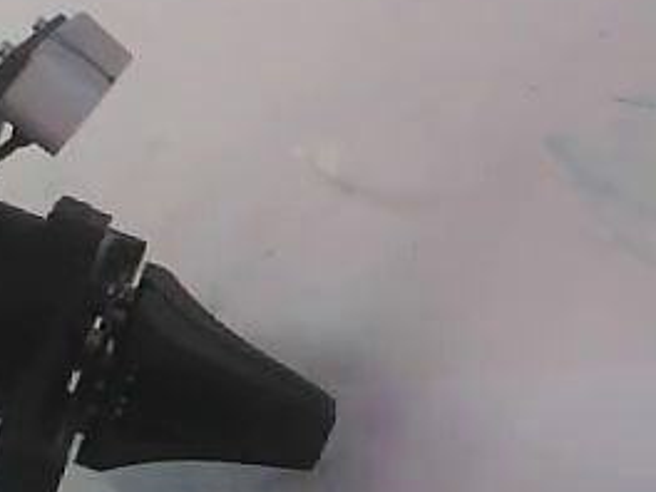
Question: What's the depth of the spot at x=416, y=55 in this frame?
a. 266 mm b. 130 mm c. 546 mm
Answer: c

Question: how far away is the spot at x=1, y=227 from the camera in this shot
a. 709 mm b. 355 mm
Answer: b

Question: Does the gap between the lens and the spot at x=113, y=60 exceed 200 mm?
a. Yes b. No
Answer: a

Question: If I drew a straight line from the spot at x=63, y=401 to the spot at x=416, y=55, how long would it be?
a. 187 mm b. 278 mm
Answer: b

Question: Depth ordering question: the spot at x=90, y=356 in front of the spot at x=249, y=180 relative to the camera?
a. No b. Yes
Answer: b

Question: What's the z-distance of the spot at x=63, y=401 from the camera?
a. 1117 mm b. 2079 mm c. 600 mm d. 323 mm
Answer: d

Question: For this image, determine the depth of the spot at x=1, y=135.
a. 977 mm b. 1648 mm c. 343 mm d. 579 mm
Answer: c

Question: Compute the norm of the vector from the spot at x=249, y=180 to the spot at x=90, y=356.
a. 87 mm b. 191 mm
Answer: b

